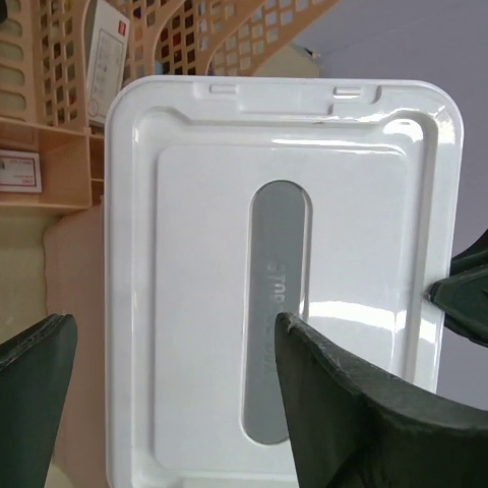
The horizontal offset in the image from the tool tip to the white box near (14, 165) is 16 centimetres left.
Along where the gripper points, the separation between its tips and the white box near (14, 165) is 24 centimetres.
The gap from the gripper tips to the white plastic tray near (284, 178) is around 14 centimetres.
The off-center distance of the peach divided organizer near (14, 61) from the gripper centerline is 16 centimetres left.
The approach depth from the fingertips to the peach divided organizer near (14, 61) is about 33 centimetres.
